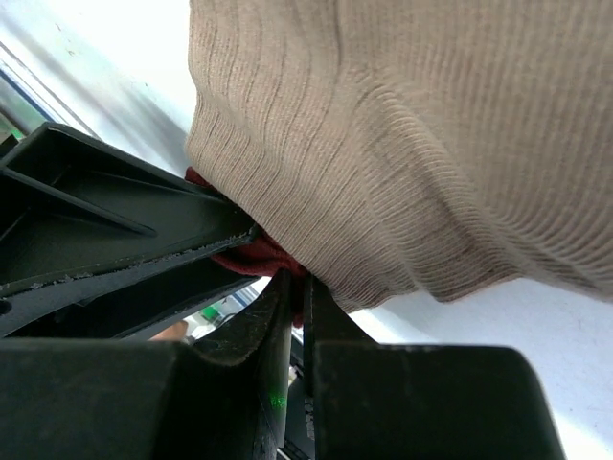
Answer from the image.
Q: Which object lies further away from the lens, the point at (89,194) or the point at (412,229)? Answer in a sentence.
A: The more distant is the point at (89,194).
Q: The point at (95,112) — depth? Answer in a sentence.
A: The camera is 8.6 inches from the point at (95,112).
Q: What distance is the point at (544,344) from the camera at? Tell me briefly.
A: Around 3.5 inches.
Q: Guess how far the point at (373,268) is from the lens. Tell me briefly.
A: About 4.3 inches.
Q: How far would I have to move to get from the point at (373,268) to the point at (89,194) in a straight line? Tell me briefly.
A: Roughly 3.9 inches in a straight line.
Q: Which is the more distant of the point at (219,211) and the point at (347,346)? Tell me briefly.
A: Probably the point at (219,211).
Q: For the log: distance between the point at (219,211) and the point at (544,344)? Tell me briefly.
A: Best guess: 4.0 inches.
